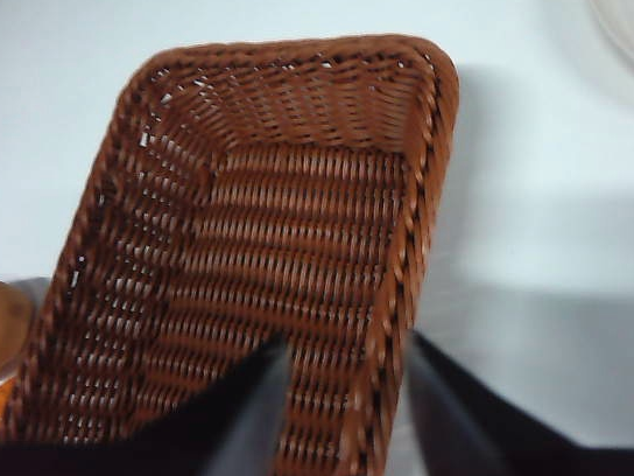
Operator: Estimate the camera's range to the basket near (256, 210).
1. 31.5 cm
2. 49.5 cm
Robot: 1
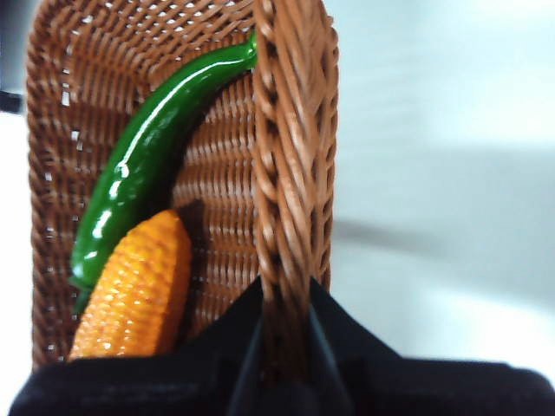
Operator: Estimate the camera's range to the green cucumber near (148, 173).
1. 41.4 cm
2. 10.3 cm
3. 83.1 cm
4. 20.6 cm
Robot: 4
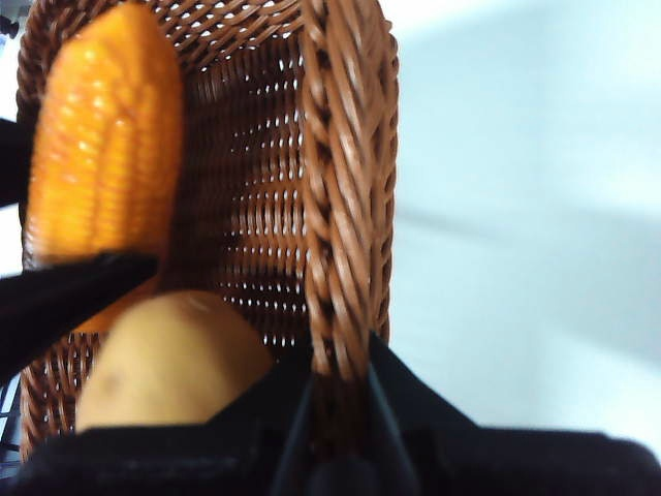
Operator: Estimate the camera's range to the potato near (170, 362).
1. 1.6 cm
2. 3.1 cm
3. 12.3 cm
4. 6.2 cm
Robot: 3
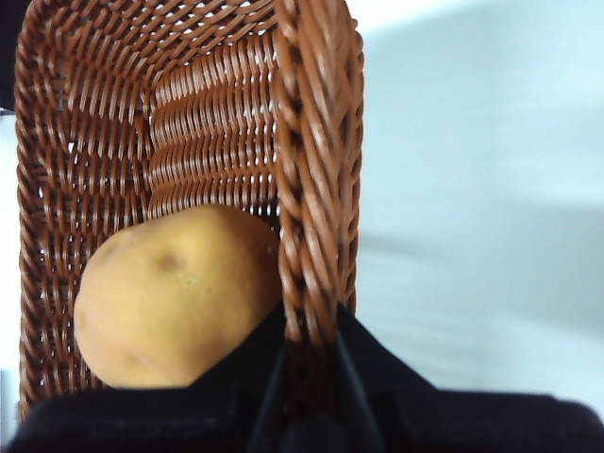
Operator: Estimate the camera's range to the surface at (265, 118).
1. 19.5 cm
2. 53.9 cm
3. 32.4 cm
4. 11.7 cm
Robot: 1
